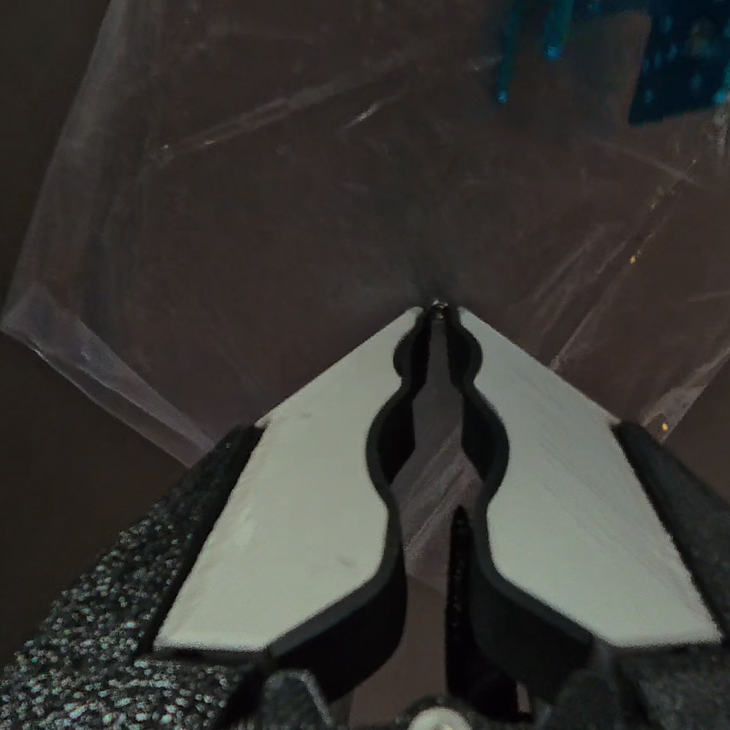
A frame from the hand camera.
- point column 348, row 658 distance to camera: 2.8 in
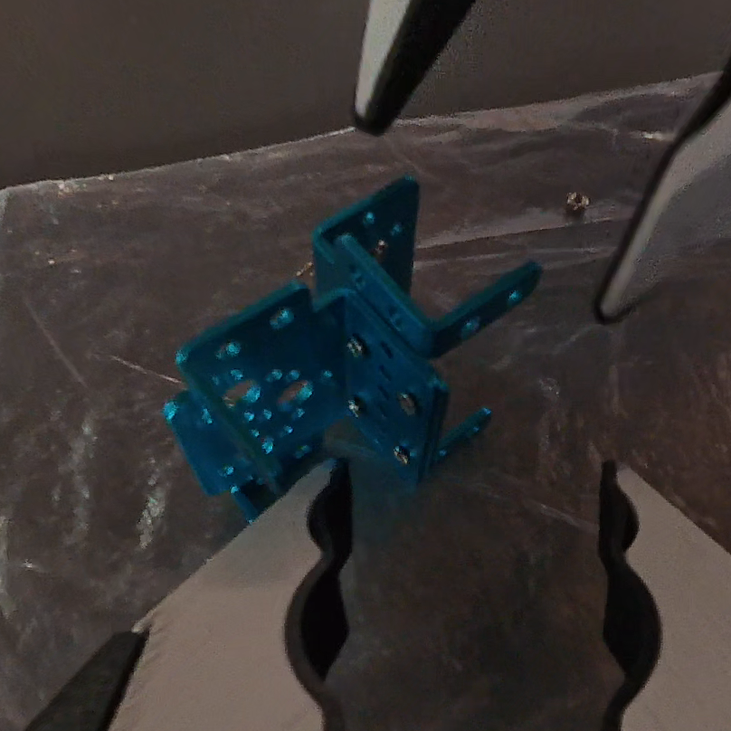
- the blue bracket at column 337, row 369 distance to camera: 5.7 in
